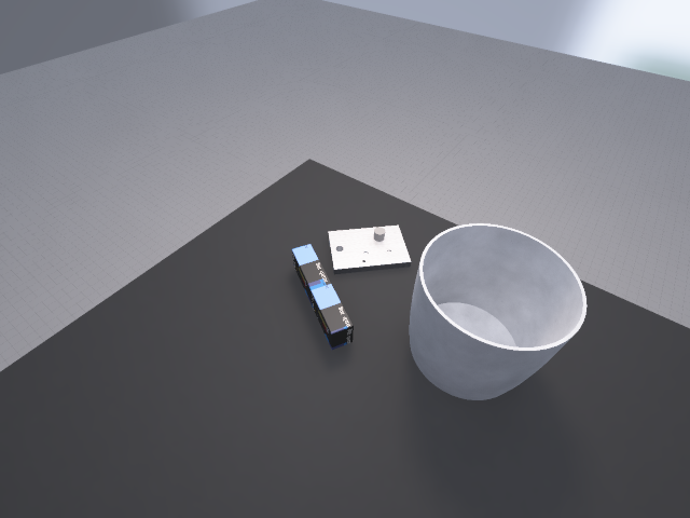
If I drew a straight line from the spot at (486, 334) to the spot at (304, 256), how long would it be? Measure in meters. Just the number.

0.313

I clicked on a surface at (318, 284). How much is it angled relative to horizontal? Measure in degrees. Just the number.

0

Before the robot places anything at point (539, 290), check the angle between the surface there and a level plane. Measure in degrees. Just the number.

88

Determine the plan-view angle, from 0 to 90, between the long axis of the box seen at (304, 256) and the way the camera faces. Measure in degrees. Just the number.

24

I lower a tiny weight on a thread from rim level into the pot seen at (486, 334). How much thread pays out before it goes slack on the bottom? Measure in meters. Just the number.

0.162

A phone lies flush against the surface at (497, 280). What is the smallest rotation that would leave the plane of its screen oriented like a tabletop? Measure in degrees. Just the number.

86

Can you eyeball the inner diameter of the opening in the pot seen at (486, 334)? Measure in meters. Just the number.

0.180

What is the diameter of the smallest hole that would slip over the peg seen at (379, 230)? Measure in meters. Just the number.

0.021

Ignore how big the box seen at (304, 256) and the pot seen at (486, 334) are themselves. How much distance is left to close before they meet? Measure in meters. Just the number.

0.079

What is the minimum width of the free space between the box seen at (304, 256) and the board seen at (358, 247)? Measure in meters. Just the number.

0.025

